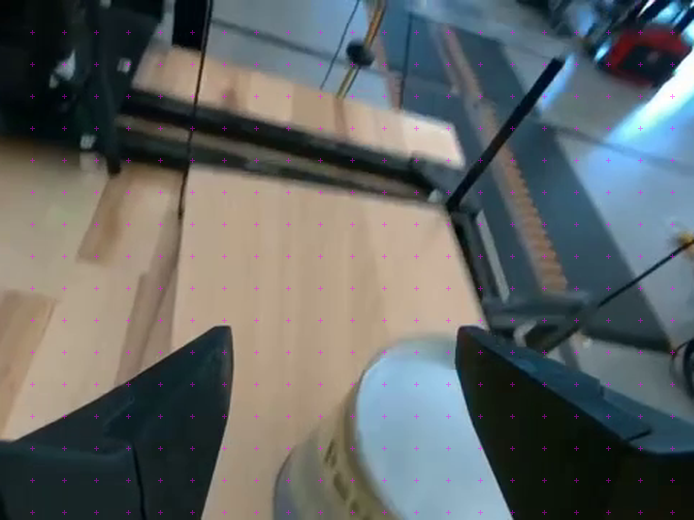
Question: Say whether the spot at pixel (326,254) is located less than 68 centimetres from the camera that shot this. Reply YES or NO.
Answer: YES.

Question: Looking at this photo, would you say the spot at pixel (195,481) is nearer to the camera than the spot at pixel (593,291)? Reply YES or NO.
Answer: YES.

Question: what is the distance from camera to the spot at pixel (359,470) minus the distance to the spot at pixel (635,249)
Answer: Around -211.0 centimetres.

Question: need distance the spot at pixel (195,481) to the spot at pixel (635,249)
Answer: Around 253.9 centimetres.

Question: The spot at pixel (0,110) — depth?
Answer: Around 30.6 centimetres.

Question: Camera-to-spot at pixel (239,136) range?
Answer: Around 39.8 centimetres.

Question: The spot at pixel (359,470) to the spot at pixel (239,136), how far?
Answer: Around 33.1 centimetres.

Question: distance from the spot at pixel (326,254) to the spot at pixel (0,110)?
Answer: Around 25.0 centimetres.

